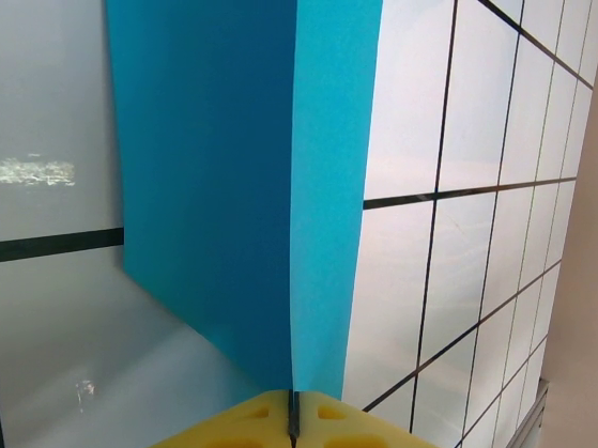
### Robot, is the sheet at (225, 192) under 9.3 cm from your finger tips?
yes

